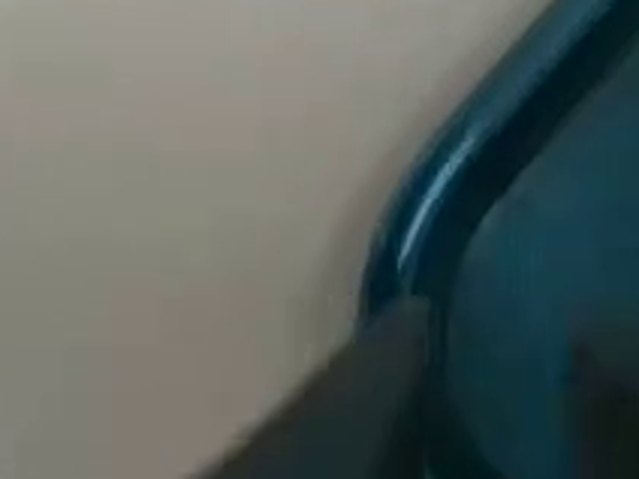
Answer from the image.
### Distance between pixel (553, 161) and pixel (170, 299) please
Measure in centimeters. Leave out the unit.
8.9

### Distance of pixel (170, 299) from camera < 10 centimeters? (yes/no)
No.

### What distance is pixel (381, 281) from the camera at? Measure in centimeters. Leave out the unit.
21.3

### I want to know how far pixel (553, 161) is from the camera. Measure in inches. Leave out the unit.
8.5

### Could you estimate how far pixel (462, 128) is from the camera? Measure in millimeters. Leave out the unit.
211

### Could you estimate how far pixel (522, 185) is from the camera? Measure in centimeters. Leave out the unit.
21.4

